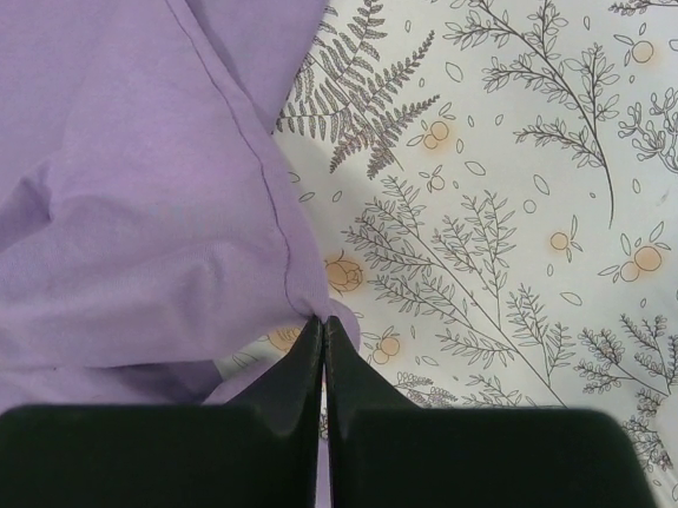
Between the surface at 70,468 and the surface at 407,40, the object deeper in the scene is the surface at 407,40.
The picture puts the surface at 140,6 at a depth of 21 cm.
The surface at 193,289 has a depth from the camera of 17 cm.
